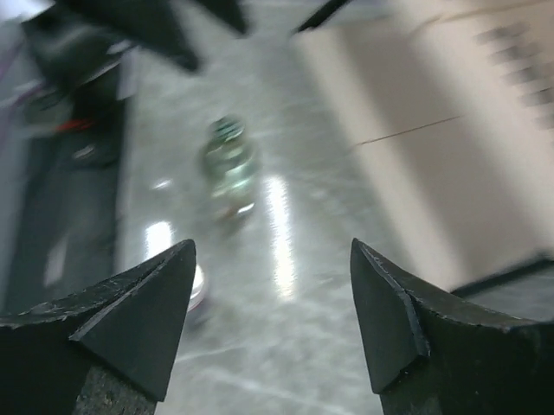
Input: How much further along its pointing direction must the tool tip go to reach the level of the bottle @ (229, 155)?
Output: 16.3 cm
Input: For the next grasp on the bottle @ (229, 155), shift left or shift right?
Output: left
